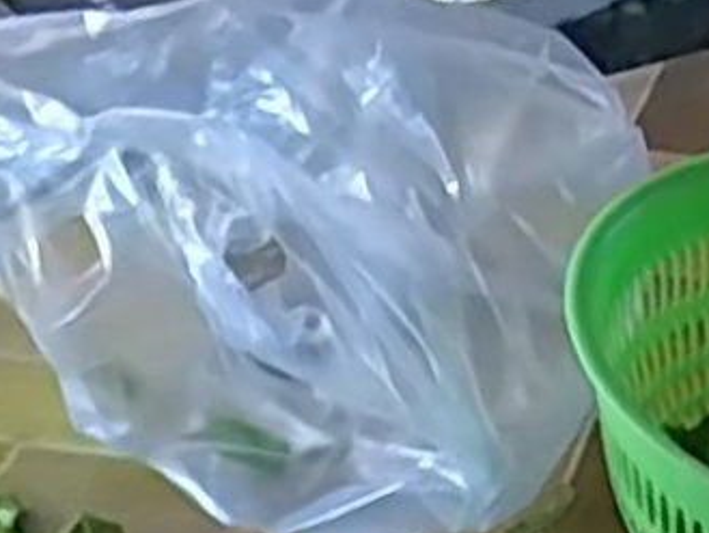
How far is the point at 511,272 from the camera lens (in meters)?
0.572

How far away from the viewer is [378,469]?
602mm

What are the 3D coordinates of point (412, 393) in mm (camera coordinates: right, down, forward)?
(20, 45, 543)

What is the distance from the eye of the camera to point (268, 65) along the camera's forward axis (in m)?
0.613

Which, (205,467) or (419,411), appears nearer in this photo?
(419,411)

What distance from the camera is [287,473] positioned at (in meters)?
0.621

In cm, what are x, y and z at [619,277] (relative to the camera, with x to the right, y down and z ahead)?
(9.5, 0.4, 54.8)

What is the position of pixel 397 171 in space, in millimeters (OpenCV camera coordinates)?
(16, -35, 582)

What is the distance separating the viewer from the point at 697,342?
631 mm

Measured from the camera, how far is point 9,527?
1.968ft

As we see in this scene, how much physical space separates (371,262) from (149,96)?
0.131 m

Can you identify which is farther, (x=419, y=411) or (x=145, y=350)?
(x=145, y=350)

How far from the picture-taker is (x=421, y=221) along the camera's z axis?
0.576 meters

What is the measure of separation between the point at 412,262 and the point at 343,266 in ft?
0.086

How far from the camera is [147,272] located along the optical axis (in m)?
0.650

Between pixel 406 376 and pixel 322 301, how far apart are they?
1.69 inches

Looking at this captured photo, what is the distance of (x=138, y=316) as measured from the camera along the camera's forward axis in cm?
65.0

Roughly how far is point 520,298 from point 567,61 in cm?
11.7

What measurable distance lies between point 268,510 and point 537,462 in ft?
0.350

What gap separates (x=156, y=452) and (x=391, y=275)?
0.139 meters
